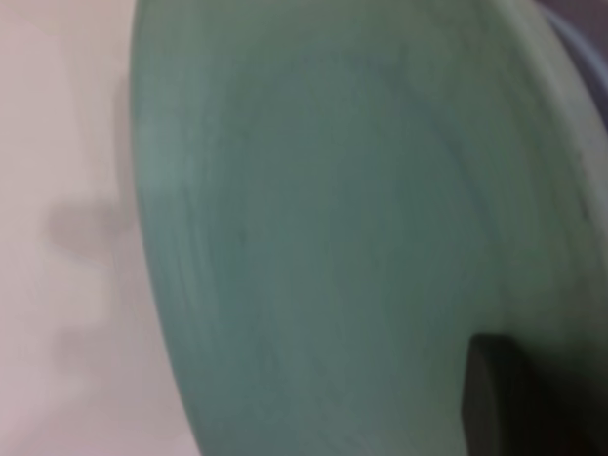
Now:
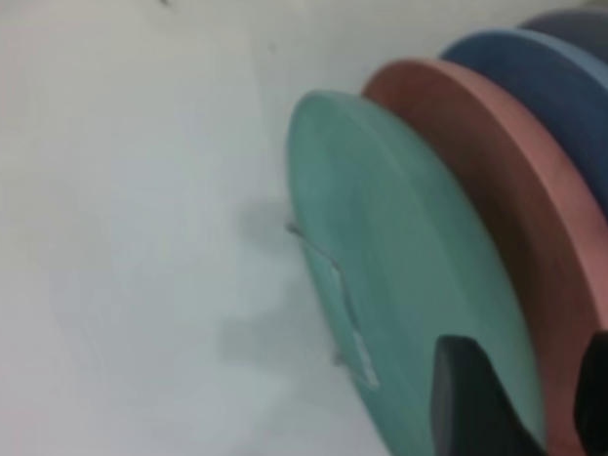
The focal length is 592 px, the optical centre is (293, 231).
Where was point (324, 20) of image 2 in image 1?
out of view
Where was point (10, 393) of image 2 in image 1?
out of view
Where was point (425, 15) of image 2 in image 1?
out of view
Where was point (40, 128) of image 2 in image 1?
out of view
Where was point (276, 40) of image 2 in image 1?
out of view
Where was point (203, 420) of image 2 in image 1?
[133, 376]
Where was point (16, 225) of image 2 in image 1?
out of view
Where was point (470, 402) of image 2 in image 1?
on the gripper
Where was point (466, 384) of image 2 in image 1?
on the gripper
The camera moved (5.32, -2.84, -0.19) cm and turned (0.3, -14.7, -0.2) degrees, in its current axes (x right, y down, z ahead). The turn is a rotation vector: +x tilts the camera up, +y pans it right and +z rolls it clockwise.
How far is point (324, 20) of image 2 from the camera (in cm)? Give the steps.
Same point in image 1: out of view, so can't triangulate
Depth ≈ 37.6 cm
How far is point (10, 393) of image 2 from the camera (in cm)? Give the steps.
Same point in image 1: out of view, so can't triangulate
Depth ≈ 35.2 cm
